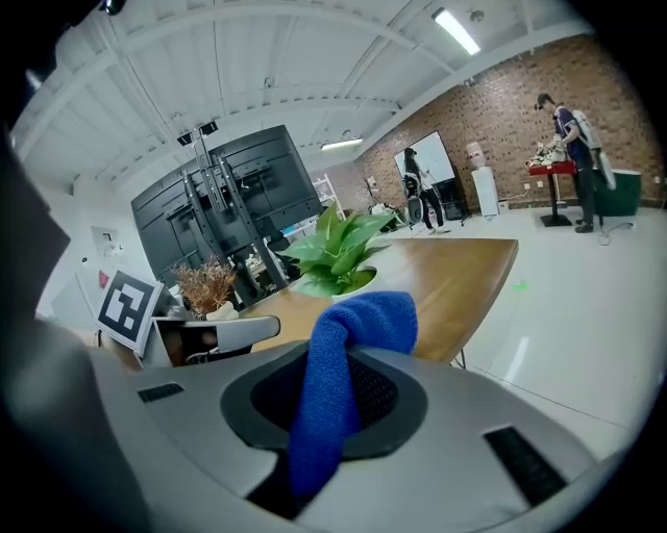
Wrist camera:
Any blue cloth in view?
yes

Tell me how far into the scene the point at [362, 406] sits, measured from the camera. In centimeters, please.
7.3 centimetres

